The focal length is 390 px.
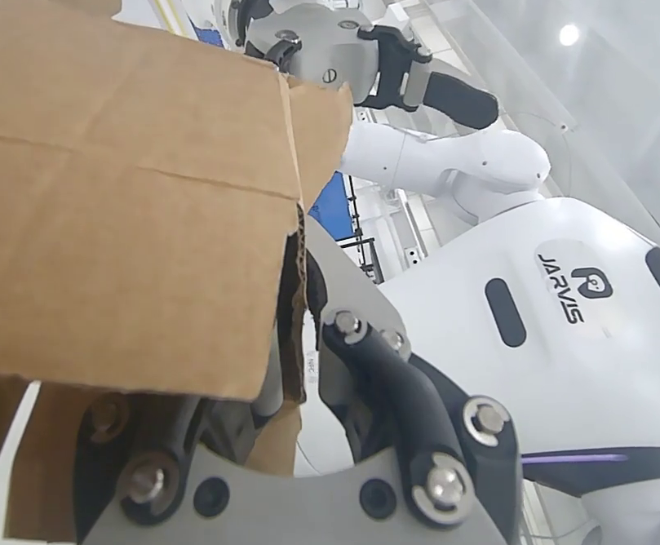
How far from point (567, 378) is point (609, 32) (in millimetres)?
5192

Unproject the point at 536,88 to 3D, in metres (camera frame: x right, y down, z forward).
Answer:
(2.671, -2.354, 4.895)

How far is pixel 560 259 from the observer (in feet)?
1.251

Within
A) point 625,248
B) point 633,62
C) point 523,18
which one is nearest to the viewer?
point 625,248

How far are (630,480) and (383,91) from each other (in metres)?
0.393

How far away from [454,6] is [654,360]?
22.555 ft

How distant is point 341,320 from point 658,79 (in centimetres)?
515.1

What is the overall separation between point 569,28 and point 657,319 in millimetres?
5416

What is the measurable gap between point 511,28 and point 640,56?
1.793 m

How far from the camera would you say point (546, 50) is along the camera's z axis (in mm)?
4630

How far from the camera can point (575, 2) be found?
13.338 feet

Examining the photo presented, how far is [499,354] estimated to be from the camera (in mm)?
387

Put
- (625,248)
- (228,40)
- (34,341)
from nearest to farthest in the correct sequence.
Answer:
1. (34,341)
2. (228,40)
3. (625,248)

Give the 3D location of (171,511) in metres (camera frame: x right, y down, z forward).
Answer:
(-0.023, 0.034, 0.057)

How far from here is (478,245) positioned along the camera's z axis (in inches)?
17.42

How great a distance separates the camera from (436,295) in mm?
445

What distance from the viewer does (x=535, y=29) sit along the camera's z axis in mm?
4637

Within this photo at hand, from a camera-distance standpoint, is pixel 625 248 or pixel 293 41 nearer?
pixel 293 41

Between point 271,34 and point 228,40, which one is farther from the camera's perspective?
point 228,40

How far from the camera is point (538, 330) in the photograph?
36.7 centimetres

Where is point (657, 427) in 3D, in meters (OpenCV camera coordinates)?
(0.268, 0.127, 0.338)

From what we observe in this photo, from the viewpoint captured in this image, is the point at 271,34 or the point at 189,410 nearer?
the point at 189,410

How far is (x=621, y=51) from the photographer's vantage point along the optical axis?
3.860 metres
